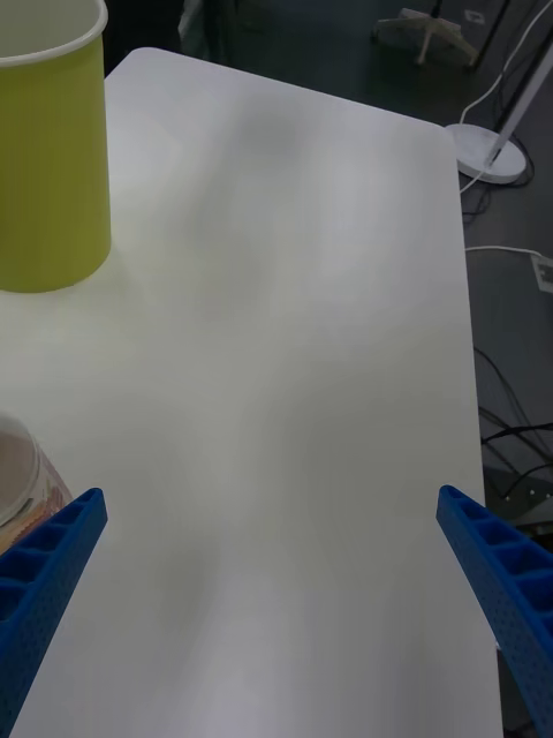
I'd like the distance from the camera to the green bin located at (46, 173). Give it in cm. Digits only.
37.1
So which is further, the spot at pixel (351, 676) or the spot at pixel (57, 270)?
spot at pixel (57, 270)
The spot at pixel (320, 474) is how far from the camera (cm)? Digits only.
40.5
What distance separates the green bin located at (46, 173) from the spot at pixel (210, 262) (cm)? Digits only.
20.3
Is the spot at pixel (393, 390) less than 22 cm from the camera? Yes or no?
no
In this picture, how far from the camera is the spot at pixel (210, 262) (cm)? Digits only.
53.7
